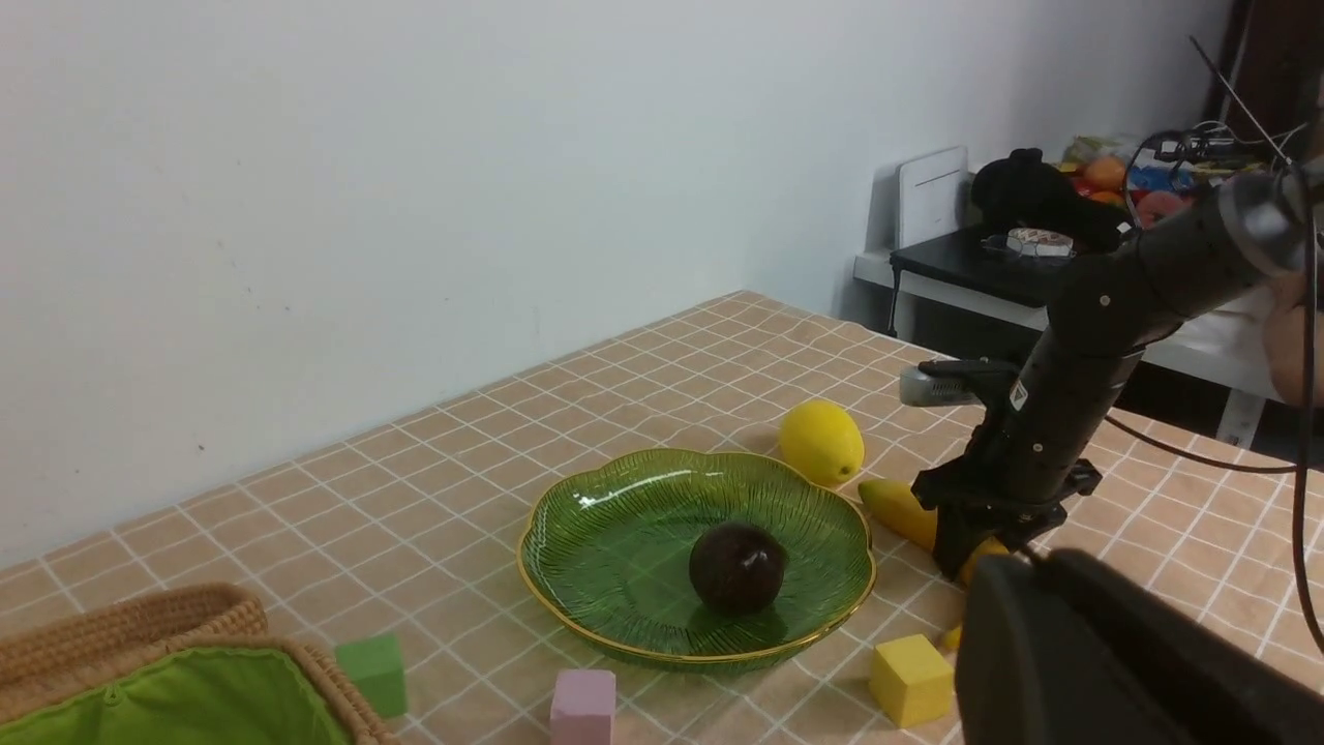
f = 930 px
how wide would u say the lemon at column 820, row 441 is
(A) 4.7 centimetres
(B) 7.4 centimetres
(B)
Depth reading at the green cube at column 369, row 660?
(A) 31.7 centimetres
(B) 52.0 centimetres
(B)
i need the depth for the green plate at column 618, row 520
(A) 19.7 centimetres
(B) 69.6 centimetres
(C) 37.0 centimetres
(B)
